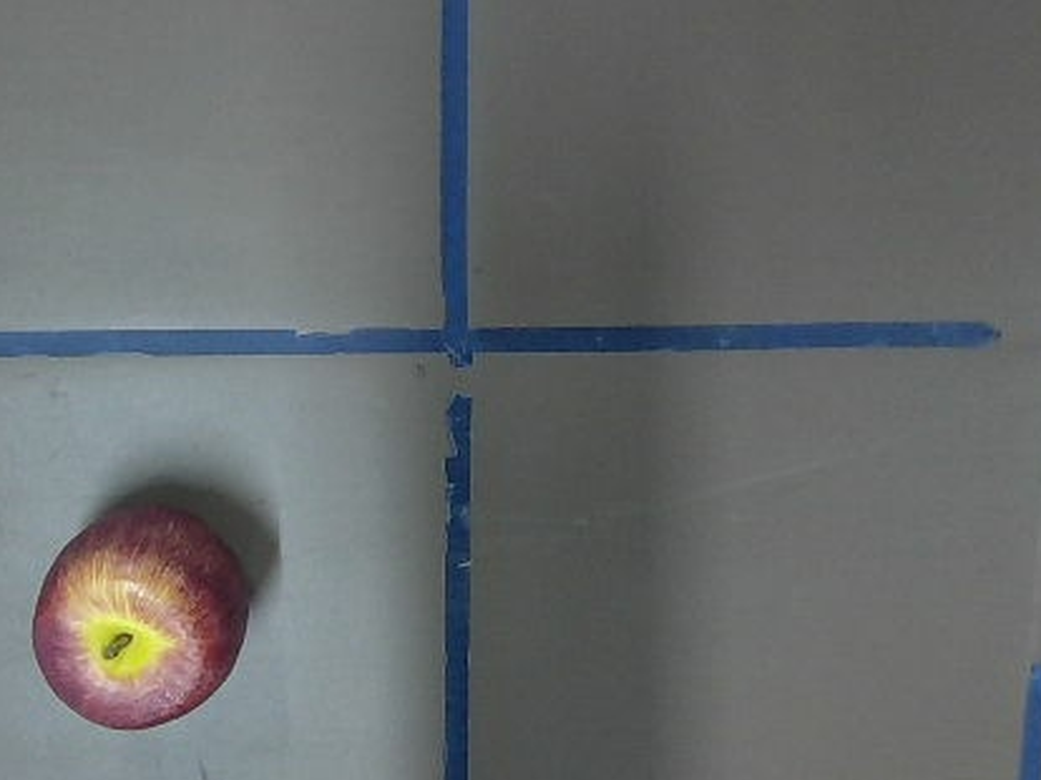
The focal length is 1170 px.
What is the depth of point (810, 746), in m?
0.485
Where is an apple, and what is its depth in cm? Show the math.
Position in the image: (139, 622)
Edge pixels: (60, 697), (219, 539)
Size in the image = sqrt((219 - 60)**2 + (697 - 539)**2) = 224 px
True size ~ 8.1 cm
Depth = focal length * true size / size in the image = 1170 * 8.1 / 224 = 42.3 cm
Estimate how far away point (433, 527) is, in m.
0.471
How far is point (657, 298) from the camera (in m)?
0.454
